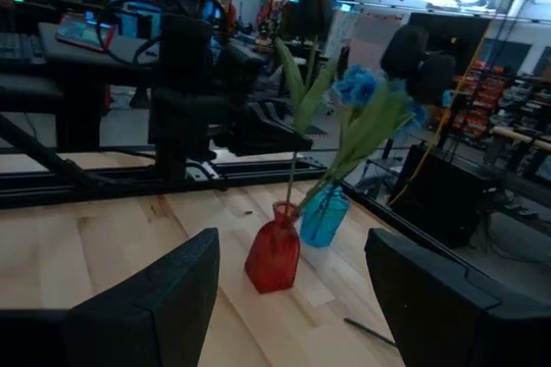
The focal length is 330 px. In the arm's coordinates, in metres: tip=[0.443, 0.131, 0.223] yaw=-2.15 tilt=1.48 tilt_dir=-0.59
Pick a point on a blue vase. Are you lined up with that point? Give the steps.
Blue vase: at (327, 208)
Where the gripper would land if it went straight down: below the image
Error right in the image: about 0.113 m
Error up in the image: about 0.352 m
Image right, in the arm's axes = (cos(yaw), sin(yaw)) = (cos(-2.15), sin(-2.15)) = (-0.547, -0.837)
Image up, in the arm's axes = (-sin(yaw), cos(yaw)) = (0.837, -0.547)
Move = error right * image right + error up * image up = 0.113 * (-0.547, -0.837) + 0.352 * (0.837, -0.547) = (0.233, -0.287) m
Target = tip + move = (0.443, 0.131) + (0.233, -0.287) = (0.676, -0.156) m
Distance to move = sqrt(0.233^2 + (-0.287)^2) = 0.370 m
Lined up (within 0.02 m)? 0.370 >= 0.02, so no
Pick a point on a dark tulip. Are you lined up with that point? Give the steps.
Dark tulip: at (406, 47)
Where the gripper would land if it went straight down: below the image
Error right in the image: about 0.117 m
Error up in the image: about 0.261 m
Image right, in the arm's axes = (cos(yaw), sin(yaw)) = (cos(-2.15), sin(-2.15)) = (-0.547, -0.837)
Image up, in the arm's axes = (-sin(yaw), cos(yaw)) = (0.837, -0.547)
Move = error right * image right + error up * image up = 0.117 * (-0.547, -0.837) + 0.261 * (0.837, -0.547) = (0.154, -0.241) m
Target = tip + move = (0.443, 0.131) + (0.154, -0.241) = (0.597, -0.110) m
Distance to move = sqrt(0.154^2 + (-0.241)^2) = 0.286 m
Lined up (within 0.02 m)? 0.286 >= 0.02, so no
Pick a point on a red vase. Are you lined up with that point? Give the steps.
Red vase: at (272, 259)
Where the gripper would land if it went straight down: below the image
Error right in the image: about 0.029 m
Error up in the image: about 0.229 m
Image right, in the arm's axes = (cos(yaw), sin(yaw)) = (cos(-2.15), sin(-2.15)) = (-0.547, -0.837)
Image up, in the arm's axes = (-sin(yaw), cos(yaw)) = (0.837, -0.547)
Move = error right * image right + error up * image up = 0.029 * (-0.547, -0.837) + 0.229 * (0.837, -0.547) = (0.176, -0.150) m
Target = tip + move = (0.443, 0.131) + (0.176, -0.150) = (0.619, -0.019) m
Distance to move = sqrt(0.176^2 + (-0.150)^2) = 0.231 m
Lined up (within 0.02 m)? 0.231 >= 0.02, so no
